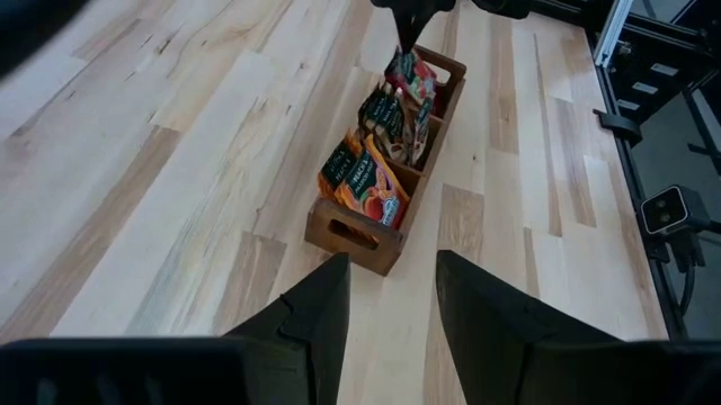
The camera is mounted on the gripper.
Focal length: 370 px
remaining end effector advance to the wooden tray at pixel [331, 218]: 7 inches
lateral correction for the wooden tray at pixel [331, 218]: left
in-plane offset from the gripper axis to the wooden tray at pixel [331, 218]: left by 1 inch, then down by 2 inches
